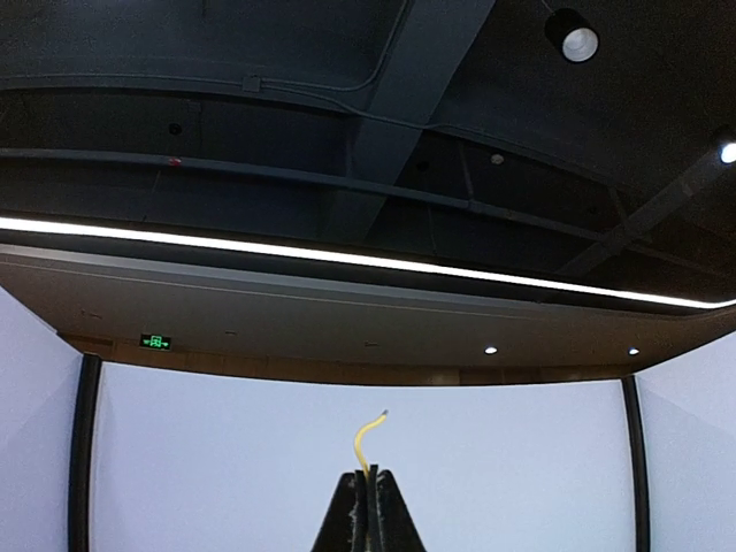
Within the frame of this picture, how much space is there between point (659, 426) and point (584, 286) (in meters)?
2.506

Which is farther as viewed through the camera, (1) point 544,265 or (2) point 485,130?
(1) point 544,265

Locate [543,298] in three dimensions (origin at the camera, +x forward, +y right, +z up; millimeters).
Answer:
(3315, 1678, -189)

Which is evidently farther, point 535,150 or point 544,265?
point 544,265

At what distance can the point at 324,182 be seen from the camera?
2165 millimetres

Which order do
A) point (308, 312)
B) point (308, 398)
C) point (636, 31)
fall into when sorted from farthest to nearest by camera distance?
point (308, 312) → point (636, 31) → point (308, 398)

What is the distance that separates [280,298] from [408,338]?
128.9cm

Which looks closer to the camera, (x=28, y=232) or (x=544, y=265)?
(x=28, y=232)

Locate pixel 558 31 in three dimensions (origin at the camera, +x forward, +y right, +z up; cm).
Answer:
(108.5, 70.8, 87.0)

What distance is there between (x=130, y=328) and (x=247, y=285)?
147.2 centimetres

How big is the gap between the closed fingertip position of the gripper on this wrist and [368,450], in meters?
0.609

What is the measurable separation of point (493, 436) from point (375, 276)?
2.289 m

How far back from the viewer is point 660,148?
7.052 ft

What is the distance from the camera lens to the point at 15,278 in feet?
8.072

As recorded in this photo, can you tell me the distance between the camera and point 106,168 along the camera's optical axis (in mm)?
2349

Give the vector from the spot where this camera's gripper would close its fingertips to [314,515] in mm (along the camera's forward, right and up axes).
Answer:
(480, -75, -341)

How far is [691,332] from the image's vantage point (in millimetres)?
4216

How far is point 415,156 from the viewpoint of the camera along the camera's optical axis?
258.2 cm

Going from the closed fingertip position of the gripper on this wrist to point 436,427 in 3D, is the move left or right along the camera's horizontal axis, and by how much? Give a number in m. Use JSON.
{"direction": "right", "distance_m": 0.145}

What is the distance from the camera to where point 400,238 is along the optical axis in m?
2.972

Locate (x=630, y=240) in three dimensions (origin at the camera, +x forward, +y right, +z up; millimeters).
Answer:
(2457, 2033, 273)

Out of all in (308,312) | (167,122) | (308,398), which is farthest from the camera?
(308,312)

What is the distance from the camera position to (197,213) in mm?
2628

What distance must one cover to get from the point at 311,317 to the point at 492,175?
1778 millimetres

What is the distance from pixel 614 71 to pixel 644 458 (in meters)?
2.033

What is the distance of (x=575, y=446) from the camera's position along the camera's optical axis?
753 mm

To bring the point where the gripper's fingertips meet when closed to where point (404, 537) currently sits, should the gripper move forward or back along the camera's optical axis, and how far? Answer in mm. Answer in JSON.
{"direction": "back", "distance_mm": 30}
